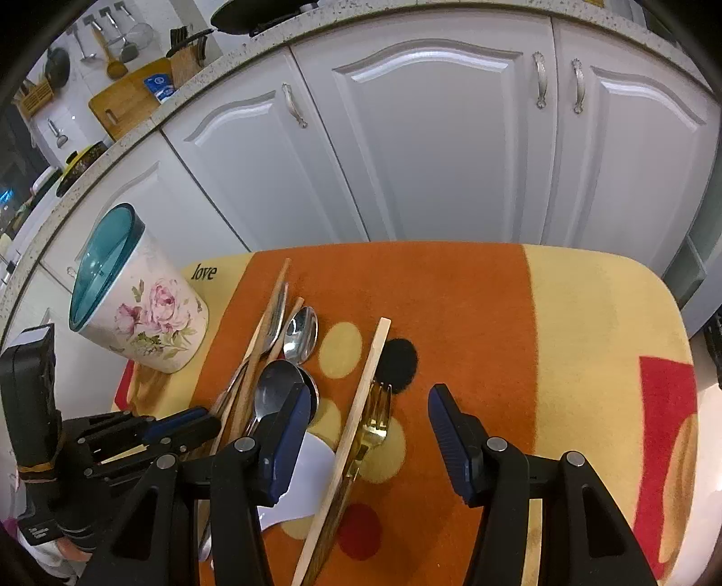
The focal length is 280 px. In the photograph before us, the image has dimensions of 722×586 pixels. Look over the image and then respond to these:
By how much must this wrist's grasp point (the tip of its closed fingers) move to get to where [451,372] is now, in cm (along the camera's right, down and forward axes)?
(5.1, -0.6, 2.8)

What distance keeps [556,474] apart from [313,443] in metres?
0.127

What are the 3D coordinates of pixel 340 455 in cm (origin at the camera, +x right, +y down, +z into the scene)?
(-1.3, 7.5, 14.2)

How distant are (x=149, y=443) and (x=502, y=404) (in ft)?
0.724

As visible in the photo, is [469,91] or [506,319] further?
[469,91]

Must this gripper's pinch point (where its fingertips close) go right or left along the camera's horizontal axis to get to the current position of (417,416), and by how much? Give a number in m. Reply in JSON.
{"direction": "right", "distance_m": 0.030}

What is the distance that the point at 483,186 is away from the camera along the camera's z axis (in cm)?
48.2

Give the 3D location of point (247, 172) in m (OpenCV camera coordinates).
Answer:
(-0.294, -0.375, 0.592)

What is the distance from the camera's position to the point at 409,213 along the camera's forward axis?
0.610m

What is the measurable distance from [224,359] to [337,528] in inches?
6.36

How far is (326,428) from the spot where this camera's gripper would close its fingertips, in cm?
5.0

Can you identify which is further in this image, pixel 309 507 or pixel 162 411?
pixel 162 411

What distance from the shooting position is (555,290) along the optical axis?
16.1cm

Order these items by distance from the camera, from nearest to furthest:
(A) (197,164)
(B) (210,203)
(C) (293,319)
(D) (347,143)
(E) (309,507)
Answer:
(E) (309,507) < (C) (293,319) < (D) (347,143) < (A) (197,164) < (B) (210,203)

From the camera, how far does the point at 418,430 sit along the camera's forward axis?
14.6 cm

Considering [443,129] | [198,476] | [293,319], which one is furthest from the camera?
[443,129]

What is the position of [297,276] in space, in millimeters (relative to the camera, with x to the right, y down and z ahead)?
(-59, -38, 239)

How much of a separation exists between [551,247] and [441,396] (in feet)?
0.536

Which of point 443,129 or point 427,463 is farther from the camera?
point 443,129

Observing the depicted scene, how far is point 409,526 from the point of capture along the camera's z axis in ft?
0.385

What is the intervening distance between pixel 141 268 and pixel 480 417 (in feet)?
0.839

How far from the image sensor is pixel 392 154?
1.571ft

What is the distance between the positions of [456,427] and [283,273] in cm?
18.4

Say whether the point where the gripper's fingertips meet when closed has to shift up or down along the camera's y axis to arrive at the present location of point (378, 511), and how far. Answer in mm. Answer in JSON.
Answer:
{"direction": "down", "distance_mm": 68}

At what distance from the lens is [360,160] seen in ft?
1.676

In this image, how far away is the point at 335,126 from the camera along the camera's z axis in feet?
1.468

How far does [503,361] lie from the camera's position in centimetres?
15.0
